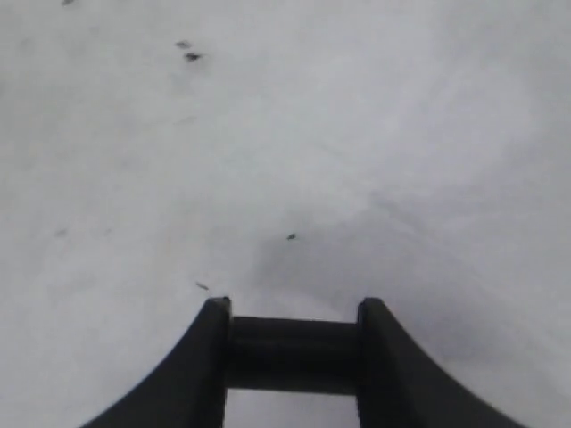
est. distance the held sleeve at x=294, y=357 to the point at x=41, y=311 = 12 cm.
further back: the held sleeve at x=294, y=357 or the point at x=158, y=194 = The point at x=158, y=194.
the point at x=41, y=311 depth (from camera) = 17 cm.
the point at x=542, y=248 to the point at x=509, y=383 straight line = 5 cm.
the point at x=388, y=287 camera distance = 16 cm.
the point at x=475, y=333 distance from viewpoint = 16 cm.
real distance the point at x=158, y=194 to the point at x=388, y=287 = 9 cm.
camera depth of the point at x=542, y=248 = 15 cm.
